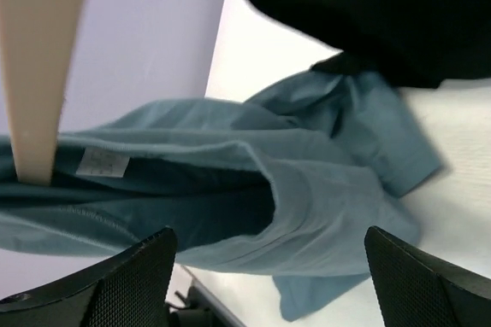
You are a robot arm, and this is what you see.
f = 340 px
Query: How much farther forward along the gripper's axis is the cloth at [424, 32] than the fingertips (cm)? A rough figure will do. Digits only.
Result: 16
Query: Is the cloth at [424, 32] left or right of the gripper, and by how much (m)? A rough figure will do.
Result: 0.11 to the right
